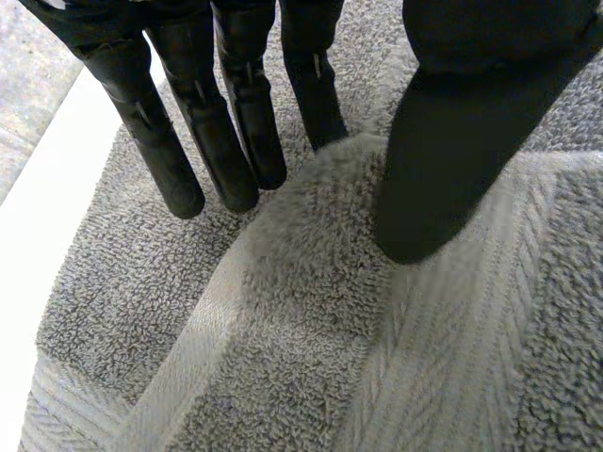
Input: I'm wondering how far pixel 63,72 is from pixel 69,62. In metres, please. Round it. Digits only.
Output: 0.02
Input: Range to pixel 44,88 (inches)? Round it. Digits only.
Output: 19
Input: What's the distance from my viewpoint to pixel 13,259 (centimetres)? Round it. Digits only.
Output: 37
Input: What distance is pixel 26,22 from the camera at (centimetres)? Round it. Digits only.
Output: 46
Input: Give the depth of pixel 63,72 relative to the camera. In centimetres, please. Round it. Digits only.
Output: 50
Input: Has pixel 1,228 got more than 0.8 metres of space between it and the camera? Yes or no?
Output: no
